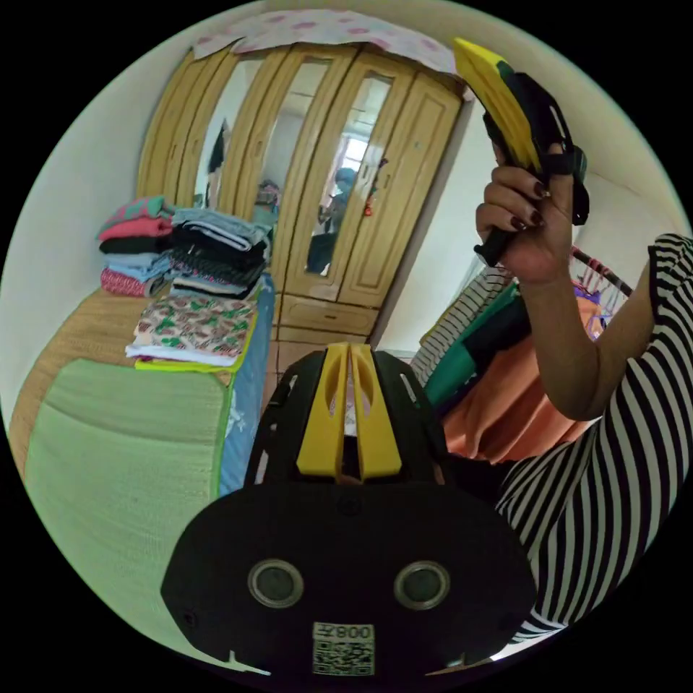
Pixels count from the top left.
Prompt: I need to know: is the surface at (273, 515) nearer the camera than the surface at (412, 434) is? Answer in JSON.
Response: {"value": true}

Prompt: Depth of the surface at (378, 418) from the viewer? Report lengths in cm. Answer in JSON.
Response: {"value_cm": 7.7}

Prompt: Where along the depth axis is the surface at (298, 448), counting from the camera? Report lengths in cm. Answer in JSON.
Response: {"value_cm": 6.6}

Prompt: How far away does the surface at (371, 436) sit from the point where this was shot? Report lengths in cm. Answer in JSON.
Response: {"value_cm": 7.1}

Prompt: depth from camera for the surface at (396, 473)
Report lengths in cm. Answer in JSON.
Response: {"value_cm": 6.0}

